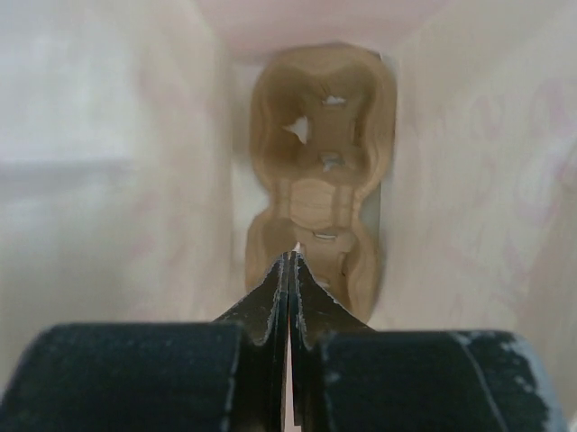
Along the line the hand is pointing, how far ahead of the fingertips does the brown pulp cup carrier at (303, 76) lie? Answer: Approximately 110 millimetres.
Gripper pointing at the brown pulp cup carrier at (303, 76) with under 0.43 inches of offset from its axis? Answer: No
